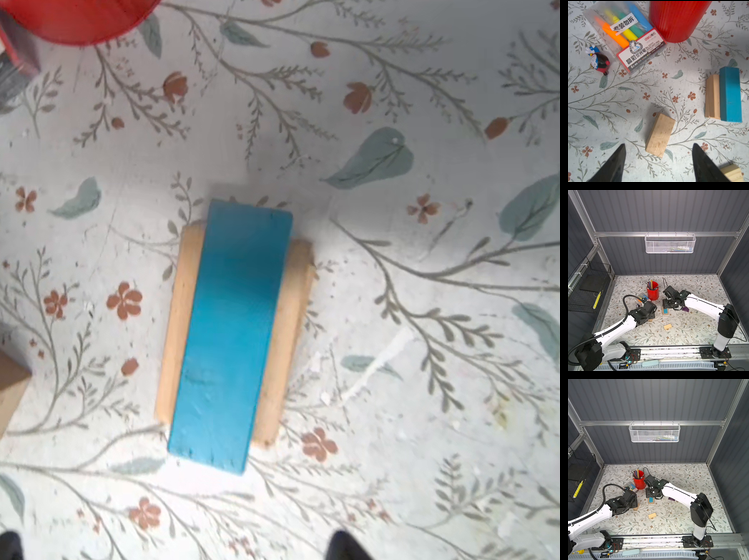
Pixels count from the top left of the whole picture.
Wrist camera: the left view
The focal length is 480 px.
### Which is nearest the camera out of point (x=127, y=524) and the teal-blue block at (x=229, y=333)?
the teal-blue block at (x=229, y=333)

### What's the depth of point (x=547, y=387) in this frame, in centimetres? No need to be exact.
~21 cm

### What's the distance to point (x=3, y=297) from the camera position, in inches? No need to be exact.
~9 in

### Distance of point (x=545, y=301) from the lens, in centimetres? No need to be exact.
~21 cm

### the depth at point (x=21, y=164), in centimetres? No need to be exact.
~21 cm

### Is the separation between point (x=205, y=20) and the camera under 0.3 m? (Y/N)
Y

